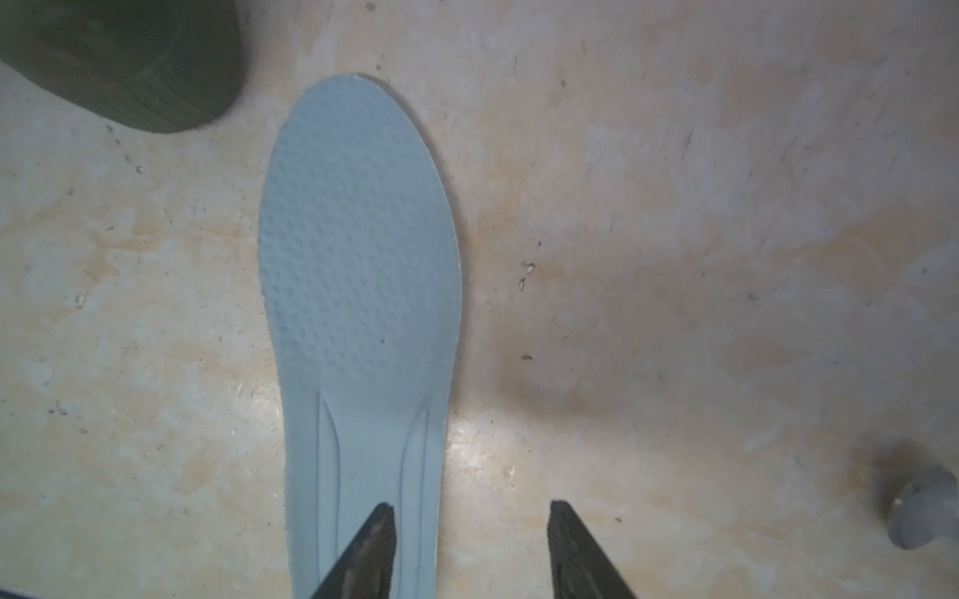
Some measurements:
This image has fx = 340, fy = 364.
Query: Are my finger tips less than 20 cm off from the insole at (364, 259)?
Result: yes
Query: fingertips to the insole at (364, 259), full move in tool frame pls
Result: 4.7 cm to the left, 4.5 cm up, 7.2 cm forward
